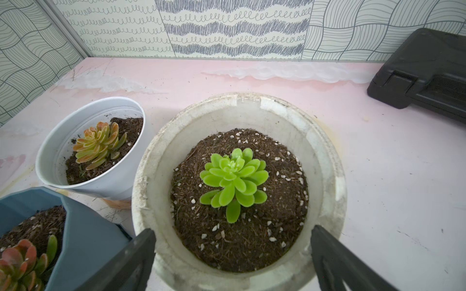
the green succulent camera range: 0.145 m
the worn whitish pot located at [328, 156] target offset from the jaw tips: Right 0.076 m / up 0.020 m / forward 0.050 m
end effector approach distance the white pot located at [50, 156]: 0.111 m
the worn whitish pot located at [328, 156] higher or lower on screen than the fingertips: Higher
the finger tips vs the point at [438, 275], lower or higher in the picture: Higher
